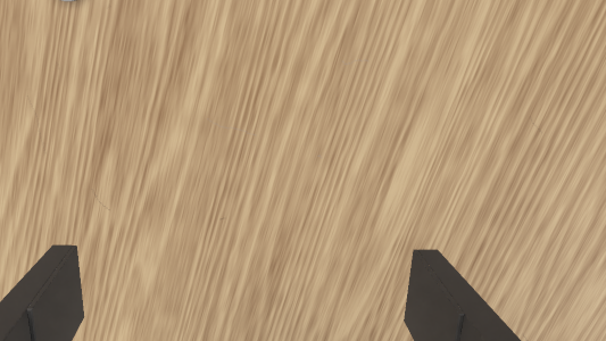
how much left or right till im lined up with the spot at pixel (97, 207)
Left 0.072 m
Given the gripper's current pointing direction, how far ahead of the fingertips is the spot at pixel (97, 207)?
Approx. 0.098 m
